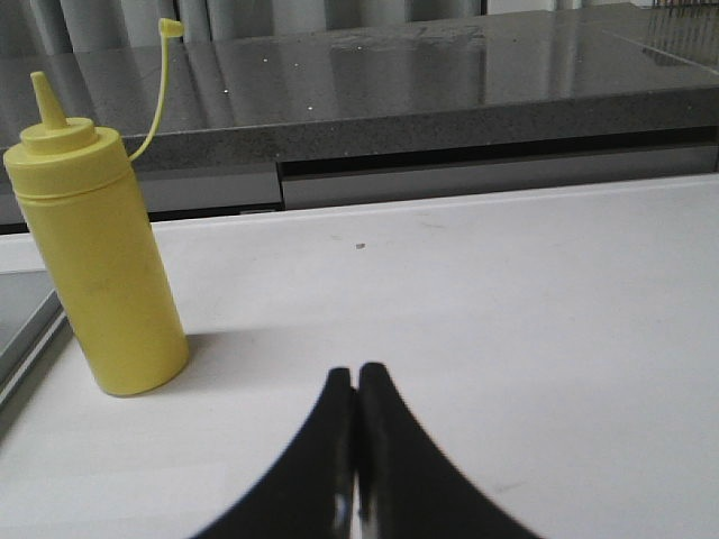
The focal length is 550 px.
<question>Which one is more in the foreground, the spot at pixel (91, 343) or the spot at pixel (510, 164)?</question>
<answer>The spot at pixel (91, 343)</answer>
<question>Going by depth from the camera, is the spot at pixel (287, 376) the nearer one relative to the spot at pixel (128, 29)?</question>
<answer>Yes</answer>
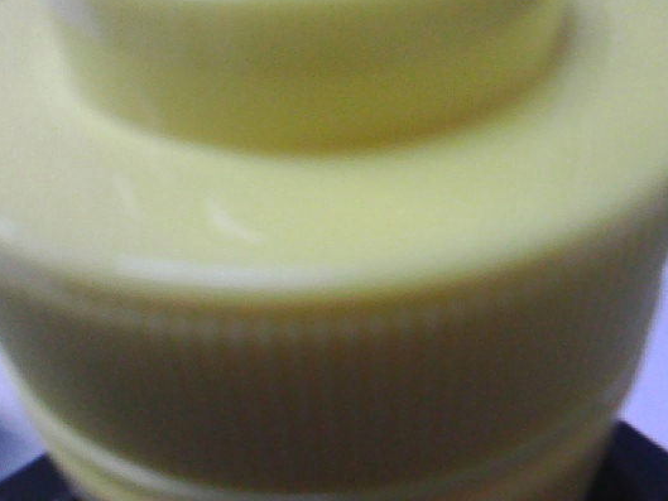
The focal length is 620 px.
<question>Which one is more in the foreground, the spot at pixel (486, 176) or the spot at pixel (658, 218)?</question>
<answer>The spot at pixel (486, 176)</answer>
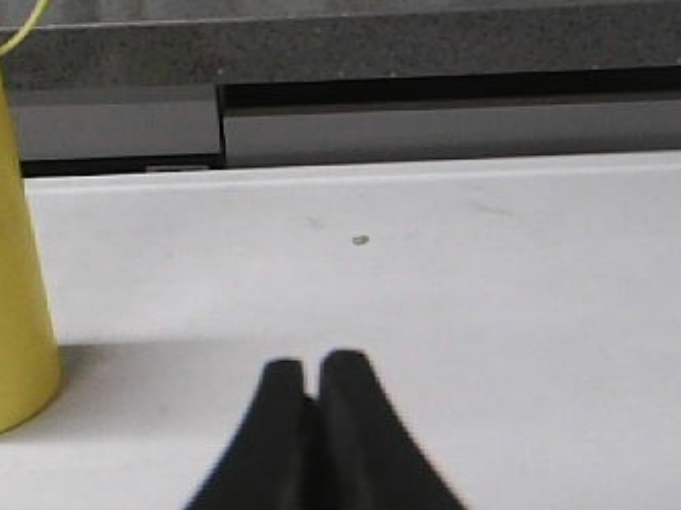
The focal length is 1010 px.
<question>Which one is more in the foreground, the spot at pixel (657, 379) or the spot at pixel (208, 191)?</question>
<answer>The spot at pixel (657, 379)</answer>
